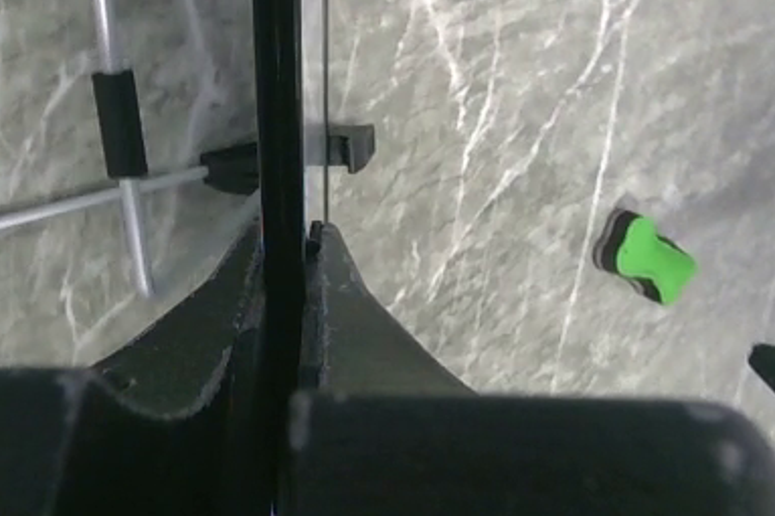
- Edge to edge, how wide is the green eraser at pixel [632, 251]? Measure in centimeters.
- 3.4 cm.
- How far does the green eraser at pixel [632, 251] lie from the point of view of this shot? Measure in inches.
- 18.0 in.
